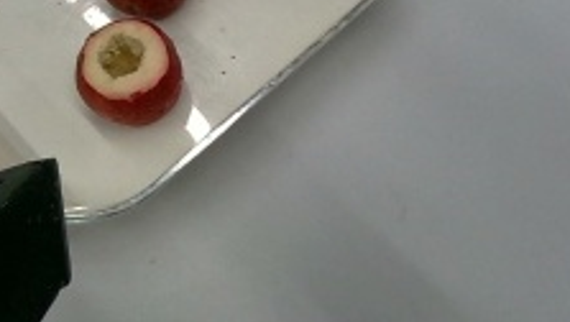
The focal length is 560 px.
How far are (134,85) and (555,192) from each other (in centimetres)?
12.8

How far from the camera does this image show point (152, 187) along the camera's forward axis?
0.14 m

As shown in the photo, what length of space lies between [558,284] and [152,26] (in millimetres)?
137

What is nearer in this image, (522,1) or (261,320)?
(261,320)

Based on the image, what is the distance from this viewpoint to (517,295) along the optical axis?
0.16 meters

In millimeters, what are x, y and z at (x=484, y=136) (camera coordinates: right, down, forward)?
(62, -8, 174)

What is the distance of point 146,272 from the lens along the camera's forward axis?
15.7 cm

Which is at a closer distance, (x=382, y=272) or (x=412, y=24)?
(x=382, y=272)

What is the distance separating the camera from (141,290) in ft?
0.51

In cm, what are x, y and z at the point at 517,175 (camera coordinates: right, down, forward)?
(7.1, 0.4, 17.0)

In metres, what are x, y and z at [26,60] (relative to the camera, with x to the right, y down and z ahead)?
(-0.083, -0.033, 0.176)

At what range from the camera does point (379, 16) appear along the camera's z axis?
18.8 centimetres

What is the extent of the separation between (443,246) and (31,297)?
115 mm

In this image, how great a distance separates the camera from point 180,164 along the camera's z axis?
148mm

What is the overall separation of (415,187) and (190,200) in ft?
0.22

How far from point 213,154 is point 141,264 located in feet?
0.13

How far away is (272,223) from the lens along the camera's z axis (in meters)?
0.16

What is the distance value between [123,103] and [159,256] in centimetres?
4.4

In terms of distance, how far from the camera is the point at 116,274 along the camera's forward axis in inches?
6.18

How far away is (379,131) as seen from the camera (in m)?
0.17

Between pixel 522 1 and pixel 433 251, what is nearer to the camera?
pixel 433 251
